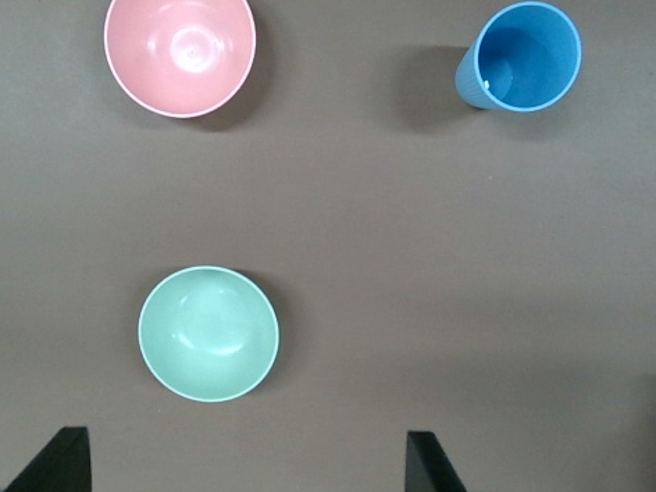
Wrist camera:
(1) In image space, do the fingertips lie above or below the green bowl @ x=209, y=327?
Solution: Below
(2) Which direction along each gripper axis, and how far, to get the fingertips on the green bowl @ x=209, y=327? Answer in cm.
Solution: 6.8 centimeters to the left, 7.1 centimeters down, 39.5 centimeters forward
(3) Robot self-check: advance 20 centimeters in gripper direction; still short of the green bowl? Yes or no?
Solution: Yes
